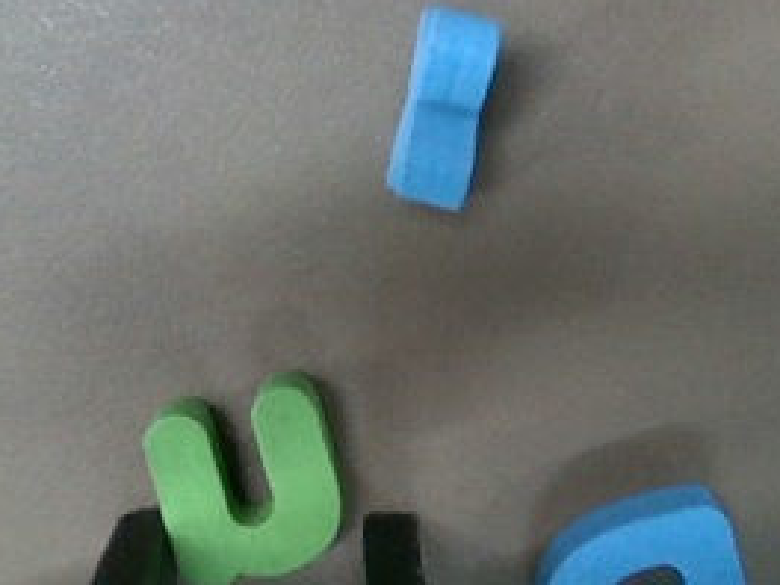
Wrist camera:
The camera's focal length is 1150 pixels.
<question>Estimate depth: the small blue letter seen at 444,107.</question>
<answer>13.3 centimetres</answer>
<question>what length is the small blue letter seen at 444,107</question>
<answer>2.3 centimetres</answer>
